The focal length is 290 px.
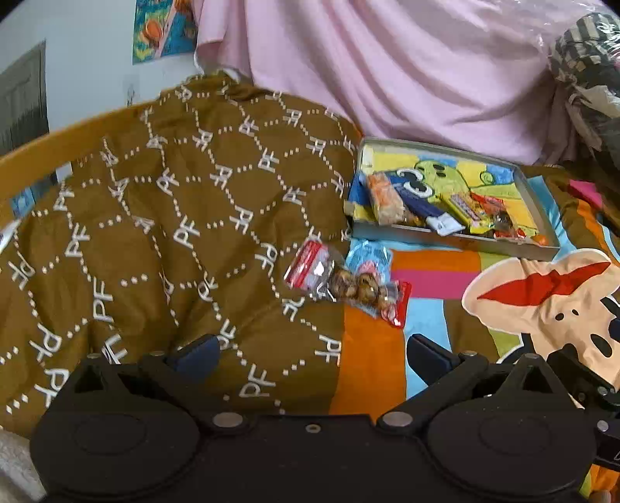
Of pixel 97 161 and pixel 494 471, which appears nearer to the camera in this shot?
pixel 494 471

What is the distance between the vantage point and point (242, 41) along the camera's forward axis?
1.588 feet

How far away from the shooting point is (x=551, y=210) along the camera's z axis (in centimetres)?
42.0

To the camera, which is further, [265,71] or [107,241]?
[265,71]

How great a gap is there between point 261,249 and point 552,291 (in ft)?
1.376

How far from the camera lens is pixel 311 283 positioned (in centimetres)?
32.1

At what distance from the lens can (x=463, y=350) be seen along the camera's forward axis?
293 mm

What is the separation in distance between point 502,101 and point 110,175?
76.0 cm

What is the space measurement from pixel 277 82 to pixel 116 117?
1.078 ft

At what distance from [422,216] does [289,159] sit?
7.99 inches

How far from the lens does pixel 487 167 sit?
0.507 metres

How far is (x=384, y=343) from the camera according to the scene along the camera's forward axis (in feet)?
0.981

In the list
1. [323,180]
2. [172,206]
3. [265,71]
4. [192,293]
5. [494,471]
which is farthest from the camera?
[265,71]

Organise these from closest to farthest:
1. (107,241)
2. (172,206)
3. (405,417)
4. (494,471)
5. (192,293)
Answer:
(494,471), (405,417), (107,241), (192,293), (172,206)

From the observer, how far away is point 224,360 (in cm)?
23.2

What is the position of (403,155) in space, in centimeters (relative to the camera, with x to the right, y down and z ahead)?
(18.2, -22.5, 53.7)

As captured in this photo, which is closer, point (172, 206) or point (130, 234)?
point (130, 234)

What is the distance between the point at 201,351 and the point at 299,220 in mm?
256

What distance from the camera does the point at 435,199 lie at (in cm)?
45.8

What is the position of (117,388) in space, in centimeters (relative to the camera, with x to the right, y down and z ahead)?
(-5.6, 3.5, 6.3)

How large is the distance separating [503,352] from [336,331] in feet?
0.679

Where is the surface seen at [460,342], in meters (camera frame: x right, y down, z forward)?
(0.174, 0.089, 0.303)

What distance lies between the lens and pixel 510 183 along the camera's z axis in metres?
0.488
